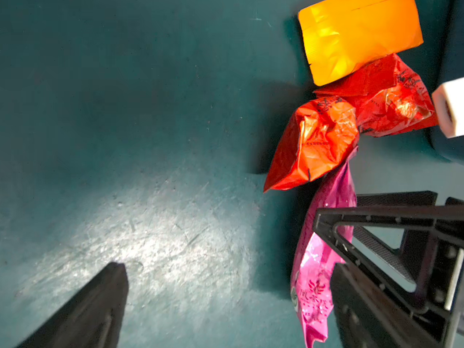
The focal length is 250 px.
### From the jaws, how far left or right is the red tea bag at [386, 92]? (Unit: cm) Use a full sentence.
In the left-right direction, the red tea bag at [386, 92] is displaced from the claw by 10.8 cm to the right.

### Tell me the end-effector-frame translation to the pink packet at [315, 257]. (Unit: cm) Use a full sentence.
Measured from the fingertips in the gripper's own frame, the pink packet at [315, 257] lies 5.8 cm to the right, 5.5 cm down and 5.5 cm forward.

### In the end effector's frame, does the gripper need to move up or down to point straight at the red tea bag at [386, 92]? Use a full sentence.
To aim directly at the red tea bag at [386, 92], the end effector must shift, in its own frame, up.

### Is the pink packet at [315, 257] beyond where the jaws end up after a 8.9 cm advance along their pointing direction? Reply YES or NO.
NO

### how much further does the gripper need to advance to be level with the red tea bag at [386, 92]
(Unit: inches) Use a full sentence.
Along where the gripper points, the separation between its tips and the red tea bag at [386, 92] is 4.2 in.

